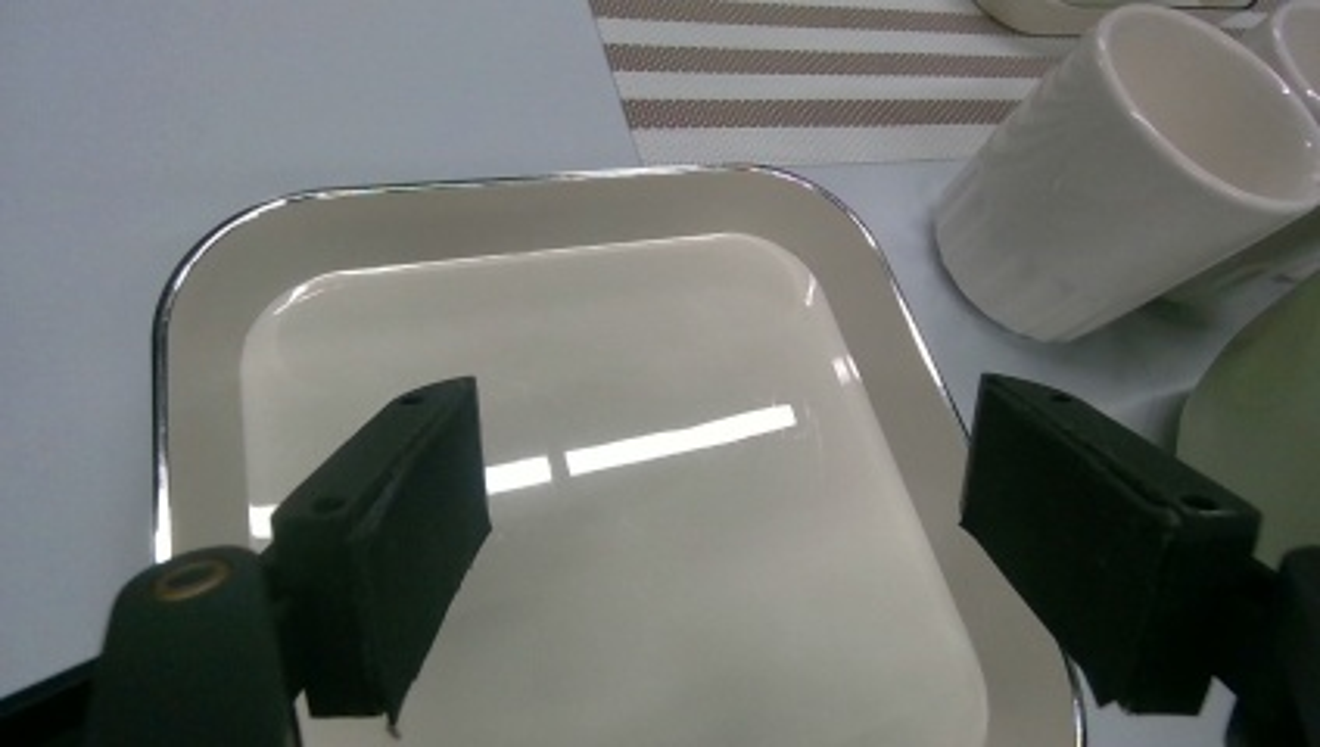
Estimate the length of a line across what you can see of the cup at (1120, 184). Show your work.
Real size: about 5.7 cm
Opposite edges: (1032, 96), (1204, 268)
Apparent size = sqrt((1204 - 1032)^2 + (268 - 96)^2) = 243 px
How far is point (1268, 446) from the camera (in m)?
0.152
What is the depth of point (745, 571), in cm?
14.6
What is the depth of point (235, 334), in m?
0.131
